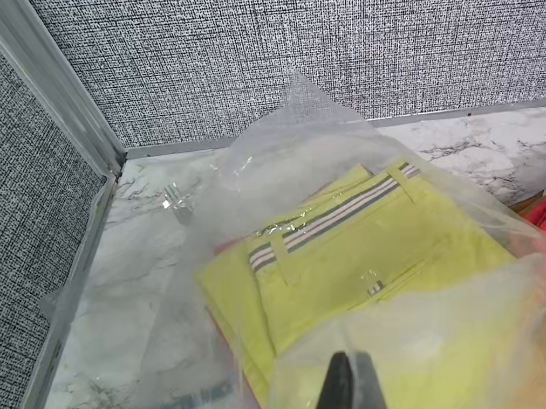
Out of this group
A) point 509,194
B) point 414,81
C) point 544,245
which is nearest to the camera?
point 544,245

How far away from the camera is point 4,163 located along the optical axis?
49.7cm

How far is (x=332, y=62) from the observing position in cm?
54.3

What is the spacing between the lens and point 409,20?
1.602 ft

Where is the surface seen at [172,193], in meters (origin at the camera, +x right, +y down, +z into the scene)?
(-0.140, -0.019, 0.566)

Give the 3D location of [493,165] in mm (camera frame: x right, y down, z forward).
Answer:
(333, -53, 489)

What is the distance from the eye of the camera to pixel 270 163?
565mm

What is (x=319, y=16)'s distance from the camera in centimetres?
49.4

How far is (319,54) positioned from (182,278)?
13.91 inches

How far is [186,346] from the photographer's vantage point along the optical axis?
439 mm

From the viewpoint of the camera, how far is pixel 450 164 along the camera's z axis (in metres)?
0.506

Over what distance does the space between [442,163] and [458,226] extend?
19.1 cm

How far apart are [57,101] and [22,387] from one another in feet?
1.113

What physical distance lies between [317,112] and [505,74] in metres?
0.332

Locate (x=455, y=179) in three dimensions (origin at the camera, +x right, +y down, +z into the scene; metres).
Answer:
(0.267, -0.034, 0.488)

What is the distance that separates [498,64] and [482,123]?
97mm

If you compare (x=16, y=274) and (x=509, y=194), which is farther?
(x=16, y=274)

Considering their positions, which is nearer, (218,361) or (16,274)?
(218,361)

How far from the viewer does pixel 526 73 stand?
534mm

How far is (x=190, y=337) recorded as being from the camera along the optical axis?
445 millimetres

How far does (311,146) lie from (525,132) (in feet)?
1.150

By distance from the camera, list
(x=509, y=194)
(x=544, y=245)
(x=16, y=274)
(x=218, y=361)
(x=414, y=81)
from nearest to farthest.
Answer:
1. (x=544, y=245)
2. (x=218, y=361)
3. (x=509, y=194)
4. (x=16, y=274)
5. (x=414, y=81)
